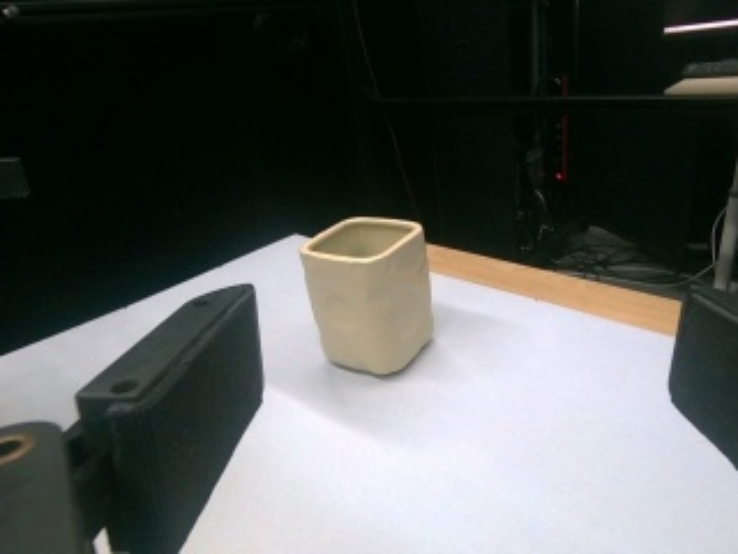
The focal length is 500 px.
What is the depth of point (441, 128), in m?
1.737
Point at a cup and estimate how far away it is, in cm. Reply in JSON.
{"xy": [381, 331], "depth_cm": 38.5}
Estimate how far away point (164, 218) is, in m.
1.088
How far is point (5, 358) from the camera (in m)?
0.501
